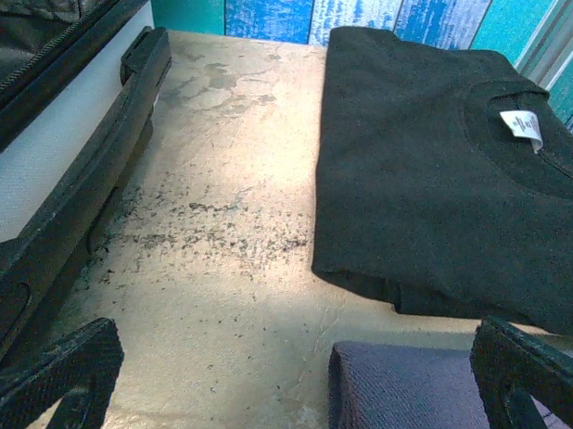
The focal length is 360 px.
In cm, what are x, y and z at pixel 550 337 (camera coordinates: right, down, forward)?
(14.2, 6.6, 19.2)

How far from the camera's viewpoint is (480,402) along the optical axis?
0.457 feet

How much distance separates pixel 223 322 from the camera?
7.21 inches

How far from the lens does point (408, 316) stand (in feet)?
0.640

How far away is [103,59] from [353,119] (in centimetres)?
18.6

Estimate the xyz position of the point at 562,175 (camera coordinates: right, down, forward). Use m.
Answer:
(0.211, -0.030, 0.274)

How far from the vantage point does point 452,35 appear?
0.412m

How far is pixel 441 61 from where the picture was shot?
375mm

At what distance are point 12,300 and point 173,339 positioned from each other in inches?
3.13

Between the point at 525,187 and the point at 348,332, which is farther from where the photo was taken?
the point at 525,187

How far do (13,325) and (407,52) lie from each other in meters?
0.397

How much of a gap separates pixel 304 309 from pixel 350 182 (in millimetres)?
95

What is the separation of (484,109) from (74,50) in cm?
31.9

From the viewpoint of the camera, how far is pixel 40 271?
120 millimetres

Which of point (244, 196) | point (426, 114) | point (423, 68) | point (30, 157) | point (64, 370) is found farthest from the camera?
point (423, 68)

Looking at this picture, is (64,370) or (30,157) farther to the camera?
(30,157)

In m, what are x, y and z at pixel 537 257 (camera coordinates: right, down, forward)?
(0.152, 0.026, 0.217)

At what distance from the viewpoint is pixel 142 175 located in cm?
24.4

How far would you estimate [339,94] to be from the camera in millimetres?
318

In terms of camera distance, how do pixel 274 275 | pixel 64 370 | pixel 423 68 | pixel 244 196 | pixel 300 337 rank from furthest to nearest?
pixel 423 68, pixel 244 196, pixel 274 275, pixel 300 337, pixel 64 370

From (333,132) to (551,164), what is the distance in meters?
0.173

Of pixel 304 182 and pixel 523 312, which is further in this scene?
pixel 304 182

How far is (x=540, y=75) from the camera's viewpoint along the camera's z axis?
0.417 metres
